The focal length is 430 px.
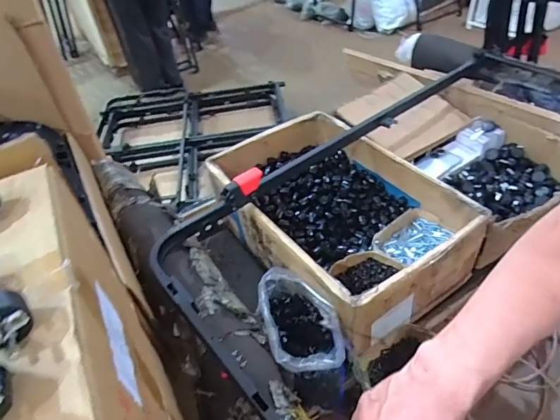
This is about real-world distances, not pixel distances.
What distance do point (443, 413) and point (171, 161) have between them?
199.5 centimetres

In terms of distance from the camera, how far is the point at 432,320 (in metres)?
0.855

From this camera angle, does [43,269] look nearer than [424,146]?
Yes

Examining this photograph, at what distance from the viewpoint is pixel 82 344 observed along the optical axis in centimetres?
28.2

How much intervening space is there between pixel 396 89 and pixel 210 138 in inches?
47.91

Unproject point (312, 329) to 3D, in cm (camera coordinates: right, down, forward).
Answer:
(5.8, 21.2, 76.8)

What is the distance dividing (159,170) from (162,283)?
1603 mm

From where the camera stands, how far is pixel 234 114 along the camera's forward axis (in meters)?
2.674

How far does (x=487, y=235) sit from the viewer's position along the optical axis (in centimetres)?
85.3

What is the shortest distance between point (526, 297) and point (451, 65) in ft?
4.133

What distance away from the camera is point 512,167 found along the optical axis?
1034 mm

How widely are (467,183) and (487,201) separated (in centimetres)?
6.2

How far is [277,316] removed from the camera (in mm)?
785

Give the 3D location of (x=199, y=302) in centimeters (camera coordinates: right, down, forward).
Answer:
(-12.7, 14.7, 68.9)

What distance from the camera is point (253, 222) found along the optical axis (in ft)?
2.893

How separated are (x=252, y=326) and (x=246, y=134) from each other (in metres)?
1.709

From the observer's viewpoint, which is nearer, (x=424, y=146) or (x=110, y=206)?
(x=110, y=206)

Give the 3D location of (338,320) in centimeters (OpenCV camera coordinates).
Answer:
(9.4, 18.0, 70.0)

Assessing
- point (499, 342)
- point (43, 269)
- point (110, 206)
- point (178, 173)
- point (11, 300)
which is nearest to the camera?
point (11, 300)

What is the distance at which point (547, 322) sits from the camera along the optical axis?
367mm

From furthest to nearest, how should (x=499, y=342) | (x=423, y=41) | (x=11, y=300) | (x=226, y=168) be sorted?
(x=423, y=41)
(x=226, y=168)
(x=499, y=342)
(x=11, y=300)

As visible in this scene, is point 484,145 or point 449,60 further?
point 449,60

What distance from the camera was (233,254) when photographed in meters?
1.007
